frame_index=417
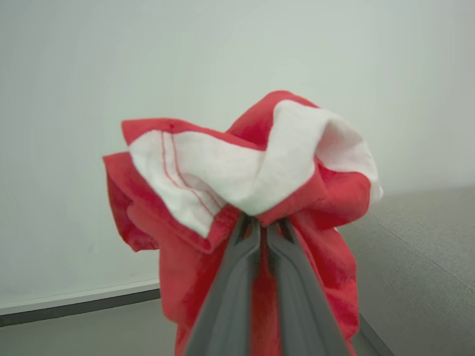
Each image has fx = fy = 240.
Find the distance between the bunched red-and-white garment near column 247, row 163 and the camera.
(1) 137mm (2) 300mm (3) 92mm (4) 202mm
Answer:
(3)
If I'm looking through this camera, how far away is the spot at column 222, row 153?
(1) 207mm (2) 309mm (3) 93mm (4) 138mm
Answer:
(3)
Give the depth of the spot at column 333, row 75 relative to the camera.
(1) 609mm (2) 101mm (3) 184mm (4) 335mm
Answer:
(1)
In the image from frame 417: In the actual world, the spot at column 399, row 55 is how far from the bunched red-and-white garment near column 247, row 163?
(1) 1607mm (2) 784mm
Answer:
(2)
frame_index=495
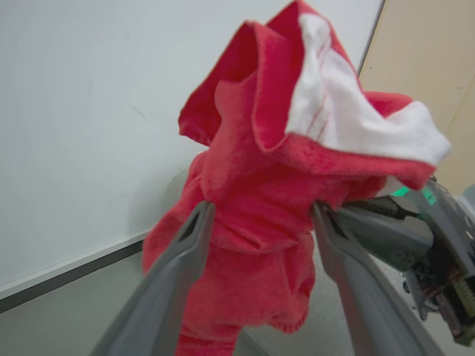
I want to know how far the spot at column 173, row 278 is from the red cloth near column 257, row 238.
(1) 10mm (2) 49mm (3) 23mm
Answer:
(2)
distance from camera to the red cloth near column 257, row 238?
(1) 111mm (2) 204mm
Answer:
(1)
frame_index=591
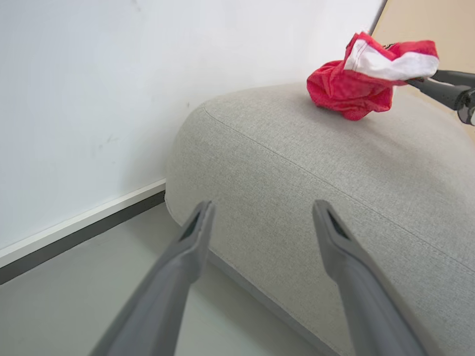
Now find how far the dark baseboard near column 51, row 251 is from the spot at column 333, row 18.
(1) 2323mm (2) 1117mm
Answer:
(2)
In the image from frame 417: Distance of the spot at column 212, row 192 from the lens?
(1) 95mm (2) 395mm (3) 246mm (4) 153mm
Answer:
(1)
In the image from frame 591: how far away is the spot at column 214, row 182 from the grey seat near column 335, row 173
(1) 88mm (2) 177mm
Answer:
(2)
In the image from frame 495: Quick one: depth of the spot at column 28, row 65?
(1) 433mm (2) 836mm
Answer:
(1)
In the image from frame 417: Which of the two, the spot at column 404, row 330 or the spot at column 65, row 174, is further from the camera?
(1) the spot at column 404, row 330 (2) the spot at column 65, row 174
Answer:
(2)
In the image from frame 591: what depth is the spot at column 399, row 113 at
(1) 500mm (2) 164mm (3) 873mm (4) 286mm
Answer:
(1)
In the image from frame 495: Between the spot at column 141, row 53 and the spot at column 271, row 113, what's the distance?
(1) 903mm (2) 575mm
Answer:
(2)
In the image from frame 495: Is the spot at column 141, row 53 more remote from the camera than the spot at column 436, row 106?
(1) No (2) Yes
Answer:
(1)
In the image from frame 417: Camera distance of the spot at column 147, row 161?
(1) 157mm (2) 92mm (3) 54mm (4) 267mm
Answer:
(2)
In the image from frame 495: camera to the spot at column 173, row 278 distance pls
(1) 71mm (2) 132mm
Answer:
(1)
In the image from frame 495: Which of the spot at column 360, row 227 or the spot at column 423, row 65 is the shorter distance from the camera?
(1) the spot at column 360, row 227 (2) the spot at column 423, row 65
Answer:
(1)
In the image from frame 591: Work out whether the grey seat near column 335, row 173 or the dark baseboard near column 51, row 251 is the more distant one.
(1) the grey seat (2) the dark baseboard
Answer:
(2)
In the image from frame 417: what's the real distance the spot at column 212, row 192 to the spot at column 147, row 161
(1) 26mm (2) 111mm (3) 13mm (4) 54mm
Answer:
(1)
